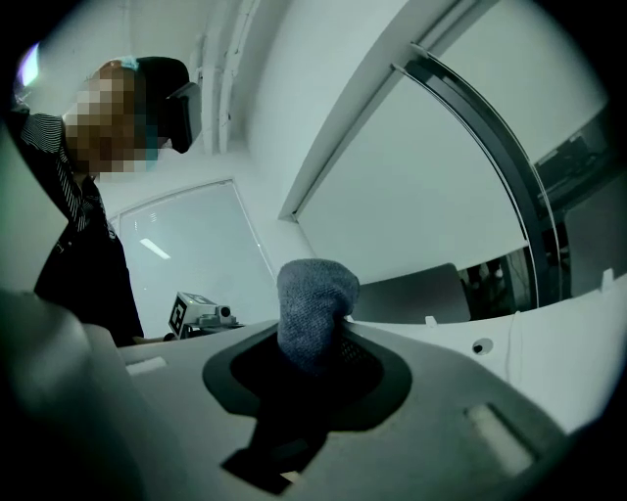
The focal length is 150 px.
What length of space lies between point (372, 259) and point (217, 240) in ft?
3.618

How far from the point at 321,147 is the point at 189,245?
111.3cm

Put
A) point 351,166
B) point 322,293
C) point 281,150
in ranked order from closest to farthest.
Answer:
1. point 322,293
2. point 351,166
3. point 281,150

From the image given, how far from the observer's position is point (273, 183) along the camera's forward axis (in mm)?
1103

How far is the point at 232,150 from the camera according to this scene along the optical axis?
50.87 inches

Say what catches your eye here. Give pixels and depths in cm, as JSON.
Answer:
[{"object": "bunched blue-grey knitted cloth", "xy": [313, 303], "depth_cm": 8.3}]

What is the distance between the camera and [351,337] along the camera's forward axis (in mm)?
76

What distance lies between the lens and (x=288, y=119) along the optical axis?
70.0 cm

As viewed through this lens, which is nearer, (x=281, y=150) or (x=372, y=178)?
(x=372, y=178)

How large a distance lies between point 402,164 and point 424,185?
122 millimetres

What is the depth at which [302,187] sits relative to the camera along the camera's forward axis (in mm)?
965

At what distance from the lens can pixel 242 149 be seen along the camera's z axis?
1.344m

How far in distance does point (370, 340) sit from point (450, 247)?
2.081 feet

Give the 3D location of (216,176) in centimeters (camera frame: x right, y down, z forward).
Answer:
(-89.0, -66.0, 114.2)

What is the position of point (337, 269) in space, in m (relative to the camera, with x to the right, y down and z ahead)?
(0.016, 0.014, 0.097)

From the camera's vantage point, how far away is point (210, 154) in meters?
1.173

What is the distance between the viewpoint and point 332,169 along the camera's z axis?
0.786 m

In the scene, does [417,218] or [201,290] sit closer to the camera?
[417,218]
